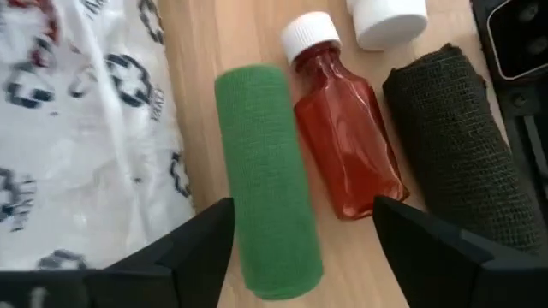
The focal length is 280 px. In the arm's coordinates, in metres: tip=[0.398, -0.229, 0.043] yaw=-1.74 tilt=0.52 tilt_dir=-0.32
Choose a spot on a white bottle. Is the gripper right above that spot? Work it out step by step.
White bottle: pixel (390, 20)
Spot straight below the gripper: (297, 205)
Error right in the picture ≈ 0.052 m
Error up in the picture ≈ 0.094 m
Picture right, in the arm's axes = (cos(yaw), sin(yaw)) = (cos(-1.74), sin(-1.74)) = (-0.168, -0.986)
Picture up, in the arm's axes = (-sin(yaw), cos(yaw)) = (0.986, -0.168)
Move = error right × picture right + error up × picture up = 0.052 × (-0.168, -0.986) + 0.094 × (0.986, -0.168) = (0.084, -0.067) m
Goal = tip + move = (0.398, -0.229) + (0.084, -0.067) = (0.482, -0.296) m
Distance to move = √(0.084² + (-0.067)²) = 0.107 m
Lined up (within 0.02 m)? 0.107 ≥ 0.02, so no
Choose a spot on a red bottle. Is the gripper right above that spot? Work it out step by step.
Red bottle: pixel (337, 112)
Spot straight below the gripper: (297, 205)
Error right in the picture ≈ 0.023 m
Error up in the picture ≈ 0.044 m
Picture right, in the arm's axes = (cos(yaw), sin(yaw)) = (cos(-1.74), sin(-1.74)) = (-0.168, -0.986)
Picture up, in the arm's axes = (-sin(yaw), cos(yaw)) = (0.986, -0.168)
Move = error right × picture right + error up × picture up = 0.023 × (-0.168, -0.986) + 0.044 × (0.986, -0.168) = (0.040, -0.030) m
Goal = tip + move = (0.398, -0.229) + (0.040, -0.030) = (0.438, -0.259) m
Distance to move = √(0.040² + (-0.030)²) = 0.050 m
Lined up (within 0.02 m)? 0.050 ≥ 0.02, so no
